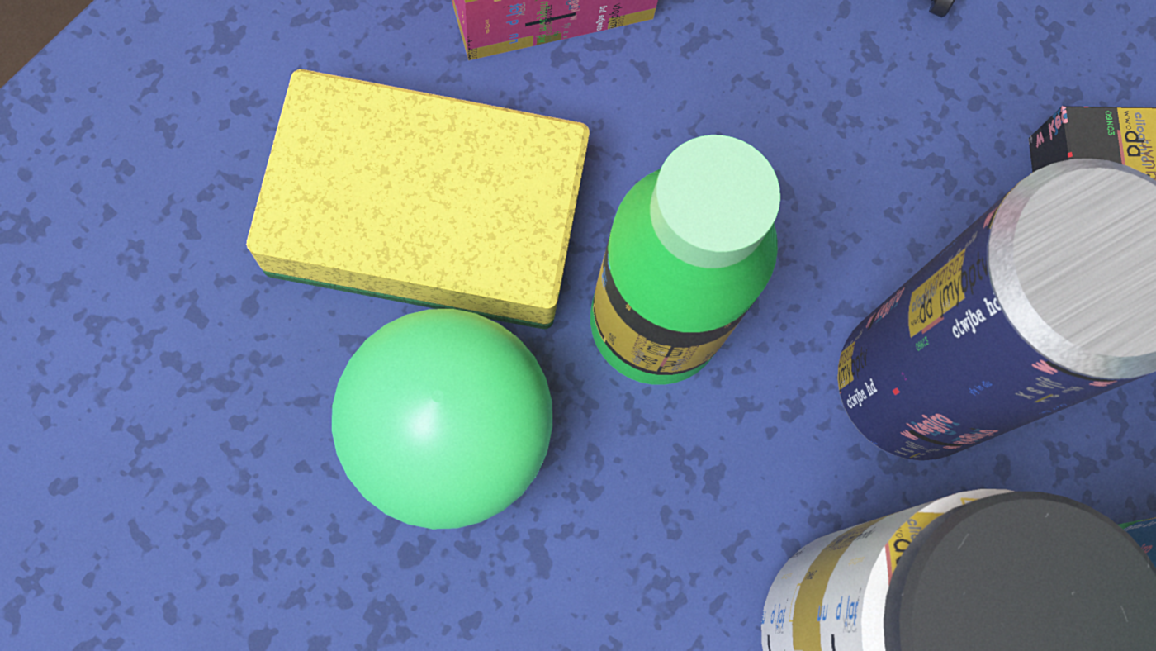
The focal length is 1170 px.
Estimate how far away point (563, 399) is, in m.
0.386
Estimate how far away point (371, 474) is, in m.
0.325
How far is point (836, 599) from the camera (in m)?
0.288
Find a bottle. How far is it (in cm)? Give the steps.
Position in the image: (685, 259)
Endpoints: (618, 209), (749, 307)
Apparent size = sqrt((749 - 618)**2 + (307 - 209)**2) = 164 px
Physical size ~ 4.4 cm
Distance = focal length * physical size / apparent size = 1170 * 4.4 / 164 = 31.4 cm
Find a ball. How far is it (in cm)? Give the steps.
Position in the image: (442, 419)
Endpoints: (332, 418), (551, 418)
Apparent size = 551 - 332 = 219 px
Physical size ~ 6.2 cm
Distance = focal length * physical size / apparent size = 1170 * 6.2 / 219 = 33.1 cm
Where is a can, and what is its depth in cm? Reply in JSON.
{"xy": [1012, 315], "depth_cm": 26.4}
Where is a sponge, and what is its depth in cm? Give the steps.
Position in the image: (419, 198)
Endpoints: (266, 169), (570, 227)
Apparent size = sqrt((570 - 266)**2 + (227 - 169)**2) = 309 px
Physical size ~ 9.8 cm
Distance = focal length * physical size / apparent size = 1170 * 9.8 / 309 = 37.1 cm
